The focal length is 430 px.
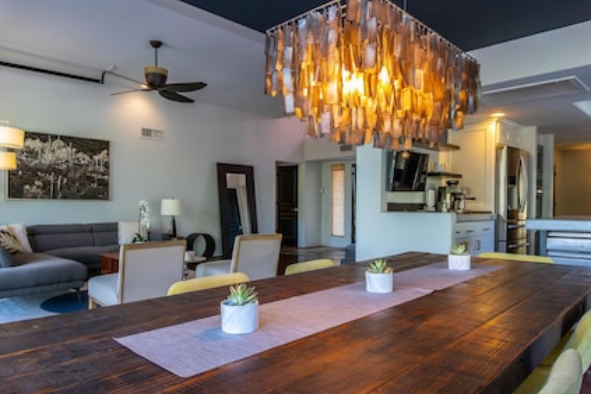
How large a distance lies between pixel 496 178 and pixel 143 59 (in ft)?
16.6

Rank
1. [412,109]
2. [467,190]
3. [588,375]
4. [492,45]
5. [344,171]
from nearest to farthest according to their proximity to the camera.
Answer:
1. [412,109]
2. [588,375]
3. [492,45]
4. [467,190]
5. [344,171]

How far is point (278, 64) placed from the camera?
2145 millimetres

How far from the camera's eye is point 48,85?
5955 mm

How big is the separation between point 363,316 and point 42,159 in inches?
230

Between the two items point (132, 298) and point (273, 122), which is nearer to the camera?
point (132, 298)

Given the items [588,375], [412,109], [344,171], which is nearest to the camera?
[412,109]

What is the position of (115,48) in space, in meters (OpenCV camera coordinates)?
(-2.16, -1.76, 5.18)

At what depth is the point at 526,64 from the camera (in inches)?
168

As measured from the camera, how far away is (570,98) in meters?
5.17

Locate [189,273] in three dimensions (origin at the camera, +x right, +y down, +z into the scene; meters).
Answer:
(-1.31, 0.95, 5.17)

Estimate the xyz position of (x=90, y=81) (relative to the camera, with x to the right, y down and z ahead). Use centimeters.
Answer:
(-301, -167, 629)

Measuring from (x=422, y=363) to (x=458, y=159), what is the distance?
233 inches

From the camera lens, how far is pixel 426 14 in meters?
3.79

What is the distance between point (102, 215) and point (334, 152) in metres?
4.71

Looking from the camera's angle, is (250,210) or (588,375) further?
(250,210)

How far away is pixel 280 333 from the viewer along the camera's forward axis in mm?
1251

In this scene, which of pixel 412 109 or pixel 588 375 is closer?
pixel 412 109

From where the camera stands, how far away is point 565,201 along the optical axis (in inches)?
405

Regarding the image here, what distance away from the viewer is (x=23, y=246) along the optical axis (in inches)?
204

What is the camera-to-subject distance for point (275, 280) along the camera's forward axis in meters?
2.09

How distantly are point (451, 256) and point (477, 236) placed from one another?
336cm

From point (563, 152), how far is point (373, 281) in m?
10.4
